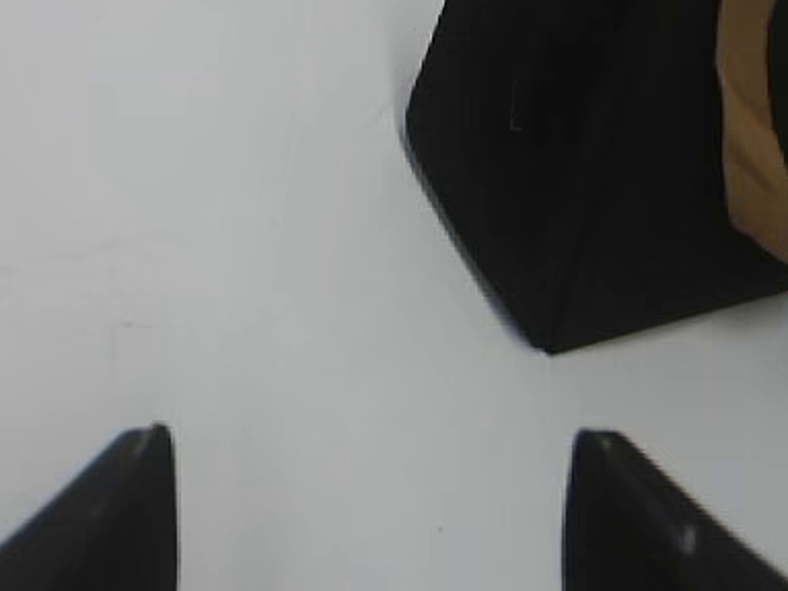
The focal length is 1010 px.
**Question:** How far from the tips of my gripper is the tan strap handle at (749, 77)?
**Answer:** roughly 27.5 centimetres

